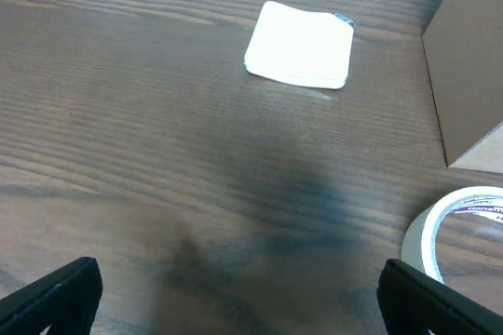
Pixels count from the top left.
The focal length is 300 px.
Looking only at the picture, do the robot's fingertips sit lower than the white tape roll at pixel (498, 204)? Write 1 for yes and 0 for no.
1

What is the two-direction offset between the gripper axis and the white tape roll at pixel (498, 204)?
right 14.9cm, down 2.1cm

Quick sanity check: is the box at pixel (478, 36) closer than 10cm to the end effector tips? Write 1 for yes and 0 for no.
0

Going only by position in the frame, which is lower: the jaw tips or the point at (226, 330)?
the point at (226, 330)

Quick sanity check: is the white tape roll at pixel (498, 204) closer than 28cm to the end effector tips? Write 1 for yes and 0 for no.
1

